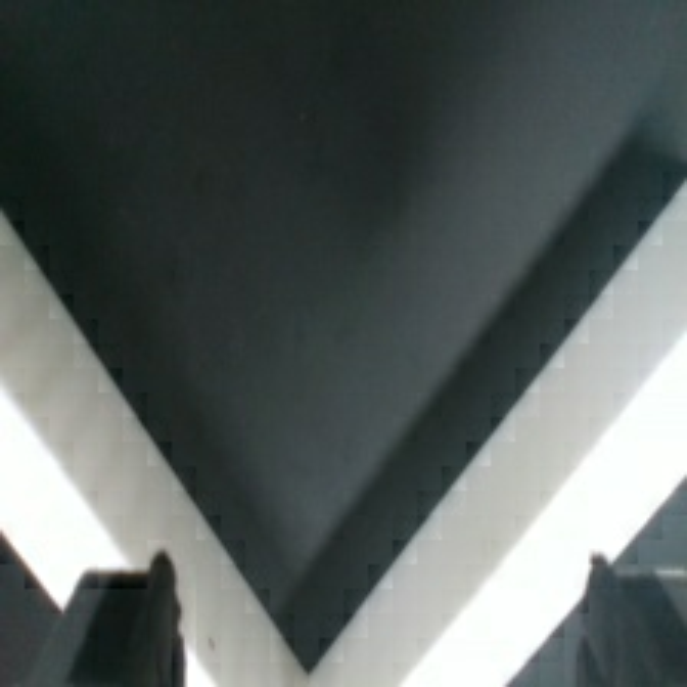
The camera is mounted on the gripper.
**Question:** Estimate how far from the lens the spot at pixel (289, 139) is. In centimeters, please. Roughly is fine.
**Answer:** 13 cm

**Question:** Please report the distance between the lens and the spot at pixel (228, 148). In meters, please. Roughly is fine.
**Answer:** 0.13 m

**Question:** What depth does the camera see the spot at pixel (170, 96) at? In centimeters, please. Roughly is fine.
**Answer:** 12 cm

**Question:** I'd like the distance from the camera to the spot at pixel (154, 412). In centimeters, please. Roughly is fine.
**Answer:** 14 cm

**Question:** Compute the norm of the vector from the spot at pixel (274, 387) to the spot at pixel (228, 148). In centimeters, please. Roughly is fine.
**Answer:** 4 cm

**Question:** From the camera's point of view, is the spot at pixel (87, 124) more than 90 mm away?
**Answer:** Yes

